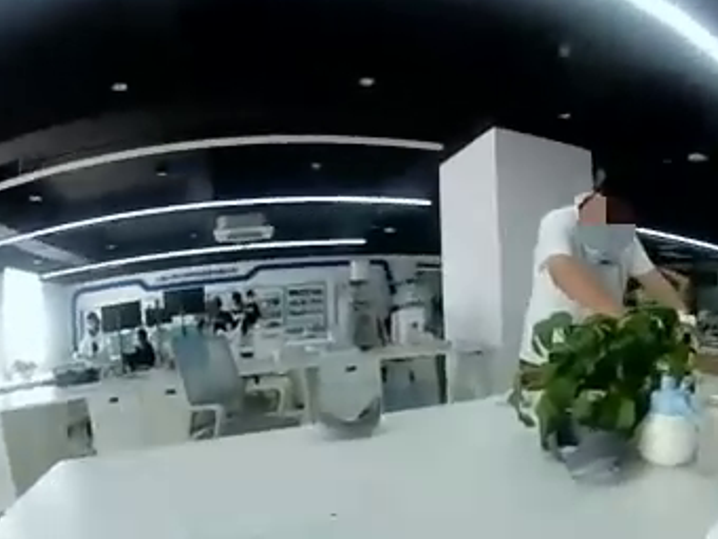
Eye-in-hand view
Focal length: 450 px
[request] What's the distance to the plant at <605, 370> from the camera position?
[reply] 66 cm
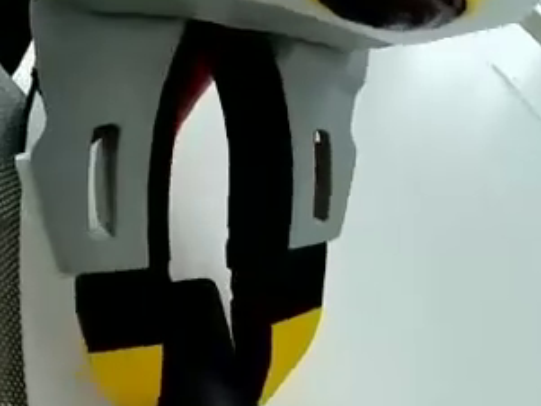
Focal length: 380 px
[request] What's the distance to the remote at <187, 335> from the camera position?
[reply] 13 cm
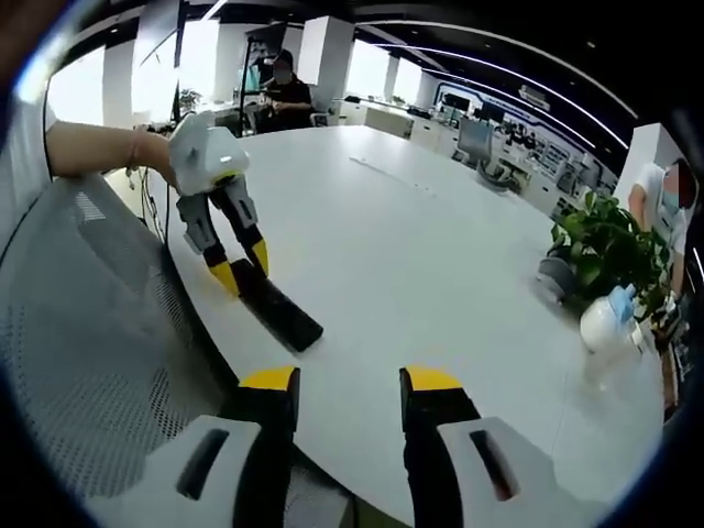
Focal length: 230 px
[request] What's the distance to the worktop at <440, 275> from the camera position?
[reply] 35 cm
